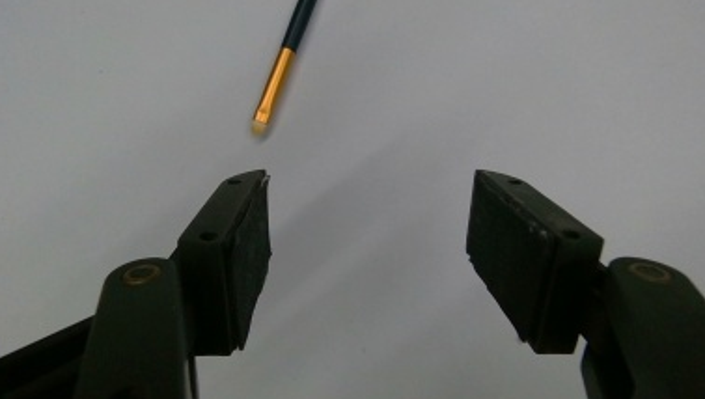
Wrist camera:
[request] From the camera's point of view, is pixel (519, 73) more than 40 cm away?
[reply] nope
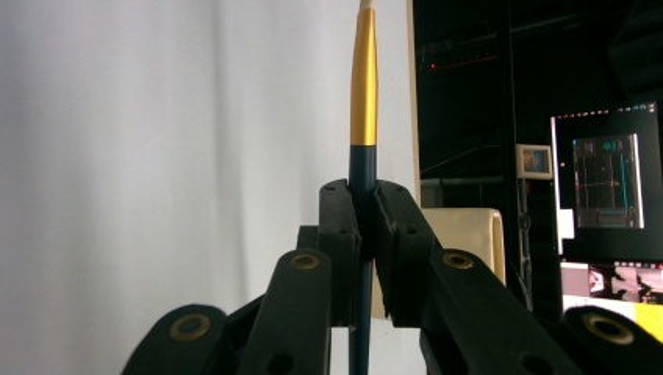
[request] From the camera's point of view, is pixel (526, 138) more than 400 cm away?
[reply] nope
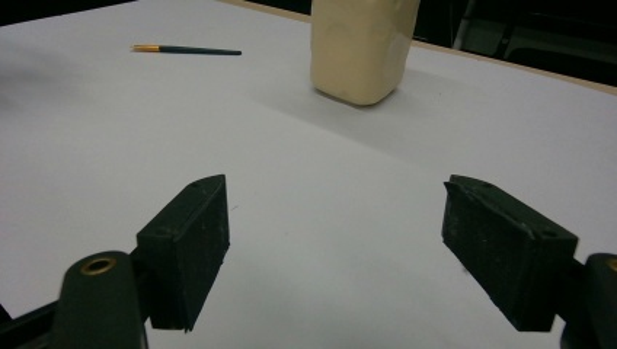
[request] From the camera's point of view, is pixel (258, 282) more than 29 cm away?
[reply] nope
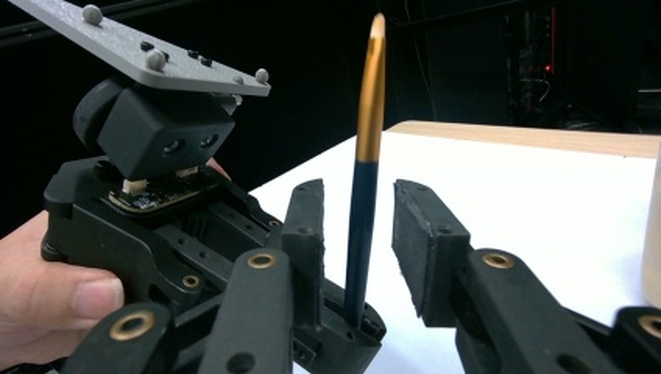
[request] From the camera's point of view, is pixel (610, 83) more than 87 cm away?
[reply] yep
